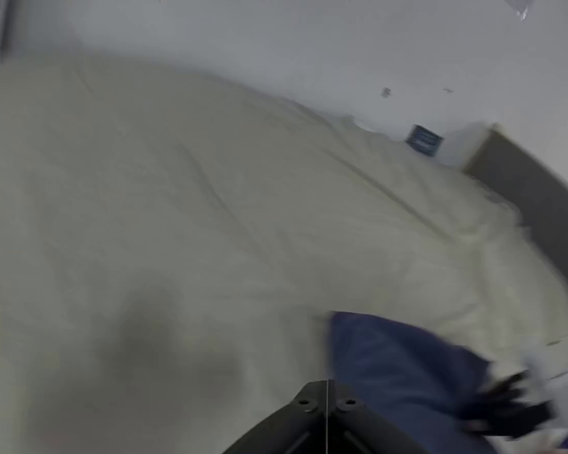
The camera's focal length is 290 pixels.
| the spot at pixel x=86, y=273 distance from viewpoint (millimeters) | 215 |
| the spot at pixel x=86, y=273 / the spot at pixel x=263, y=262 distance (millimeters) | 175 |
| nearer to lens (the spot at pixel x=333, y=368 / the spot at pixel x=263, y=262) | spot at pixel x=333, y=368 |
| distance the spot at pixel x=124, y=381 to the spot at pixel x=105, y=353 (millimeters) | 25 |
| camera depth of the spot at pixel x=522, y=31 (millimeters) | 874 |
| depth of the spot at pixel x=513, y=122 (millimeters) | 1202 |
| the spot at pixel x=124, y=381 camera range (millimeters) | 165 |
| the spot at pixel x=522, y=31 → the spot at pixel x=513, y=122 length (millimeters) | 523 |
